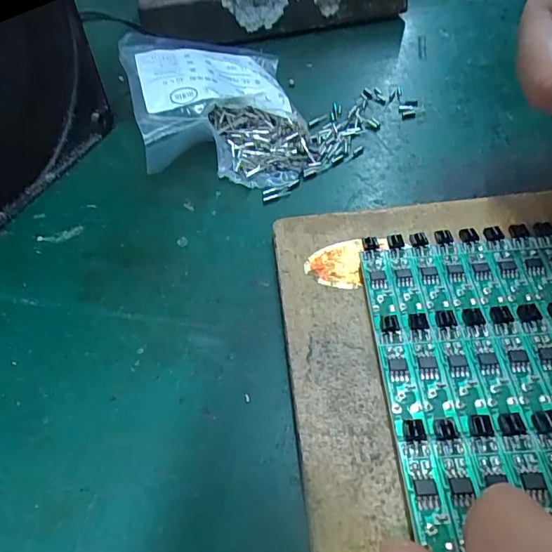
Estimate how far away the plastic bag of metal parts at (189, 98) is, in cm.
21.5
